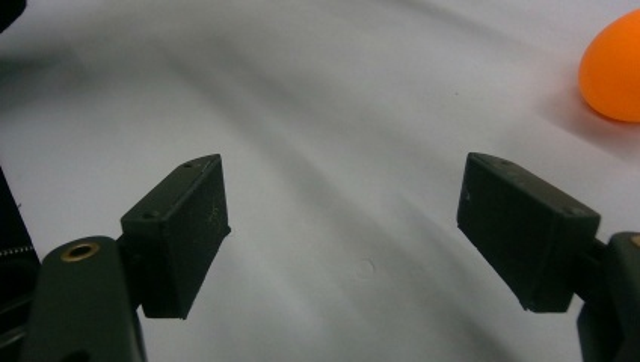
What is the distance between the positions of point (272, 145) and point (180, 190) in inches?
3.12

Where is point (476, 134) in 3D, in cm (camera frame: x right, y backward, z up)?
(6.6, -13.8, 1.9)

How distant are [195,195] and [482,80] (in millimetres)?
136

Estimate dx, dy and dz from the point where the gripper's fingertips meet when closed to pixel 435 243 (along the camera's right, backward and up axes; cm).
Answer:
(3.3, -0.7, -1.6)

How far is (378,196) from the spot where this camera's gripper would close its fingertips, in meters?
0.025

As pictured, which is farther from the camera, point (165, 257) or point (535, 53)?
point (535, 53)

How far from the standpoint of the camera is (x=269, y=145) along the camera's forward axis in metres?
0.156

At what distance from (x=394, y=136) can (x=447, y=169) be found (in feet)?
0.089

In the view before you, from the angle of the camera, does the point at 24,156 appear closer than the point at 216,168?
No

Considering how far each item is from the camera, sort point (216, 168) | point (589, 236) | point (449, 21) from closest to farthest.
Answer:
point (589, 236) → point (216, 168) → point (449, 21)

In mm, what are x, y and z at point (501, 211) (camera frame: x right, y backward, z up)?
(43, -77, -7)

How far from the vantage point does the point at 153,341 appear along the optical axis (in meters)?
0.120

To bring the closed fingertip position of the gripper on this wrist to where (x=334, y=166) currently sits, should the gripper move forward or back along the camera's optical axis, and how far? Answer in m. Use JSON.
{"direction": "forward", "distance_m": 0.031}

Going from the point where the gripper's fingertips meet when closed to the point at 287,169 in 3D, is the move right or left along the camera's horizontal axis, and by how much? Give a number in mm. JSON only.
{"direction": "left", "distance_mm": 23}

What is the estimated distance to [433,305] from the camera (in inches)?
4.31

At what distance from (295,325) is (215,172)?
0.199 feet

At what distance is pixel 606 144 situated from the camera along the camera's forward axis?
0.125m

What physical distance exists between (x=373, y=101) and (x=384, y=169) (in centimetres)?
3.8

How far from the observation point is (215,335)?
0.386 ft

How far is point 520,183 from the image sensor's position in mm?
73

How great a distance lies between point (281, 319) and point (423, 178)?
7.7 centimetres

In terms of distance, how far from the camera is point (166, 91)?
0.188 m

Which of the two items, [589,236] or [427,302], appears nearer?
[589,236]

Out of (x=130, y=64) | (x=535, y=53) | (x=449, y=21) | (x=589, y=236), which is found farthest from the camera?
(x=130, y=64)

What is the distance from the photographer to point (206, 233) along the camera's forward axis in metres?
0.087

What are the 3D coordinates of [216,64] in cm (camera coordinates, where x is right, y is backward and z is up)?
(-6.0, -19.1, 6.8)

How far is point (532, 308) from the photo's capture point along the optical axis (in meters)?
0.071
